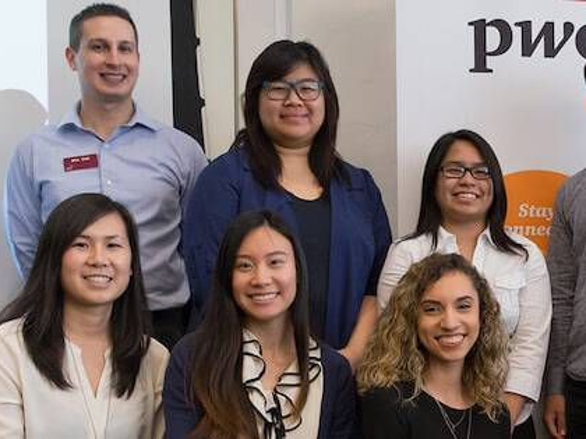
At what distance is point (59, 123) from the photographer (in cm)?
336

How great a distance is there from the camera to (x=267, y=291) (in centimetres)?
261

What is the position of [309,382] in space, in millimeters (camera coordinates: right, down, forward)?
(37, 370, 2645)

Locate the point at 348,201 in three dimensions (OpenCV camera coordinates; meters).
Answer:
(0.14, -0.05, 2.97)

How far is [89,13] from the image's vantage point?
10.6 feet

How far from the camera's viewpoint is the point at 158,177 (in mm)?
3176

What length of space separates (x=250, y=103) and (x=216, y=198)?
27 cm

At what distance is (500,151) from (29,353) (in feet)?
4.79

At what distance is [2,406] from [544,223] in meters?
1.58

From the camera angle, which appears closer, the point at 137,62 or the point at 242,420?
the point at 242,420

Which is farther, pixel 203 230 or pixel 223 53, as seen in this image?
pixel 223 53

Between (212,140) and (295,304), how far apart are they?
1.29m

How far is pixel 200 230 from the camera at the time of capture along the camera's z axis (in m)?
2.91

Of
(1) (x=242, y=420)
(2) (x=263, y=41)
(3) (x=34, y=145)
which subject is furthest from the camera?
(2) (x=263, y=41)

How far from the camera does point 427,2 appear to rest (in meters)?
3.35

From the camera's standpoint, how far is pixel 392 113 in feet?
12.2

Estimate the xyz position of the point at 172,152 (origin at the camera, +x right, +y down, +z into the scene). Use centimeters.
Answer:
(-32, -18, 323)

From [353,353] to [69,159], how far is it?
3.06ft

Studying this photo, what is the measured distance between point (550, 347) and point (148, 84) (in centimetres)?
154

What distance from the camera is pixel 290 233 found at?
8.83ft

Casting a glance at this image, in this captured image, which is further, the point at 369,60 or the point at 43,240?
the point at 369,60

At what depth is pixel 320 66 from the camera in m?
2.97

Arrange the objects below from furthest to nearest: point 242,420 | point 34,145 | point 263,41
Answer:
point 263,41, point 34,145, point 242,420
